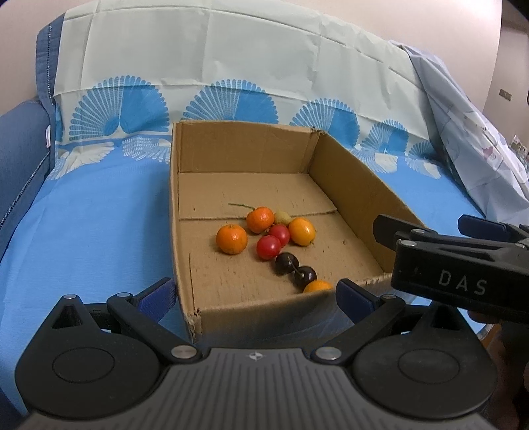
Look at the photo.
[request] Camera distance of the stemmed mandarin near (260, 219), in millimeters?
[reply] Roughly 340 mm.
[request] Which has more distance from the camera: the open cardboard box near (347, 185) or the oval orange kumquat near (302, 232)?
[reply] The open cardboard box is more distant.
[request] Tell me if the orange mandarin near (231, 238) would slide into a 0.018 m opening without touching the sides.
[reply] no
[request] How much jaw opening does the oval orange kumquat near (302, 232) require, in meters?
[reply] Roughly 0.042 m.
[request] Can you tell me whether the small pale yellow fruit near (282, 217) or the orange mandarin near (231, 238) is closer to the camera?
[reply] That would be the orange mandarin.
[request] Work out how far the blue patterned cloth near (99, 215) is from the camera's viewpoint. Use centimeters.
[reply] That's 35.5 cm.
